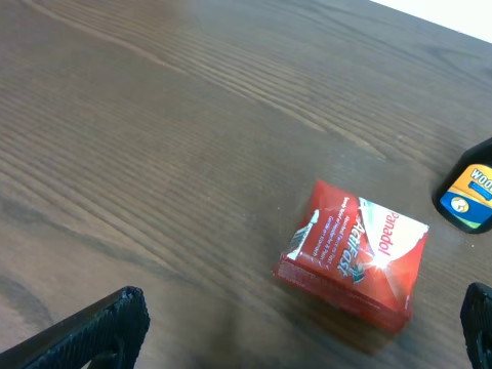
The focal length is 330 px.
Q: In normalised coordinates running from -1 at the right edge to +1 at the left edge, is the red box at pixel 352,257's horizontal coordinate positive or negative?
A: negative
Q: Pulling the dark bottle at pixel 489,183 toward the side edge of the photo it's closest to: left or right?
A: right
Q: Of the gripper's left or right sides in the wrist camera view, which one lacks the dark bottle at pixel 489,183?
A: left
